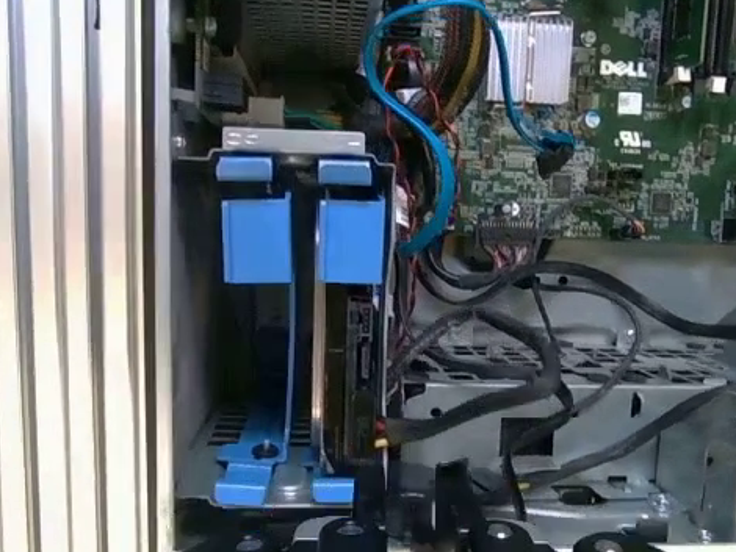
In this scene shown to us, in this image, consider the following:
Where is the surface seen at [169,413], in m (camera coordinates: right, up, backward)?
(-0.061, -0.043, -0.189)

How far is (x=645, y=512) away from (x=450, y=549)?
17.6cm

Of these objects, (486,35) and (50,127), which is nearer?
(486,35)

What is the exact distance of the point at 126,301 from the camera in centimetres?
34.1

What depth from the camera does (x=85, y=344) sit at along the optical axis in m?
0.341

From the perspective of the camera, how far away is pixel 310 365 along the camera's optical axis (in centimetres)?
21.2

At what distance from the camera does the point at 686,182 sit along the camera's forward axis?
0.350 metres

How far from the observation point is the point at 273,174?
19.5 cm

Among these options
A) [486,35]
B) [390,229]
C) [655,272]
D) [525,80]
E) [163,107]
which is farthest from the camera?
[655,272]

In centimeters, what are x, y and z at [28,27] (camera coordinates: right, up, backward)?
(-17.9, 13.1, -32.7)

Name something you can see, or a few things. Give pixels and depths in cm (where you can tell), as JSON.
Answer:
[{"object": "green motherboard", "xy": [611, 122], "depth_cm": 34.2}, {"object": "blue cable", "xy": [445, 188]}, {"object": "disk", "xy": [360, 363], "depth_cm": 20.8}]

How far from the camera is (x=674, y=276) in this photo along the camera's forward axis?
367 mm

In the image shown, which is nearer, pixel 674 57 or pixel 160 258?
pixel 160 258

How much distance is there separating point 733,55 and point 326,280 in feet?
0.934

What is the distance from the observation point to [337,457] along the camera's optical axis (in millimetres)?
209

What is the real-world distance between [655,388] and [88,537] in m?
0.315

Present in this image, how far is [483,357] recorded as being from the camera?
12.63 inches

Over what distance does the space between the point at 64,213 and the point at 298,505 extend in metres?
0.224
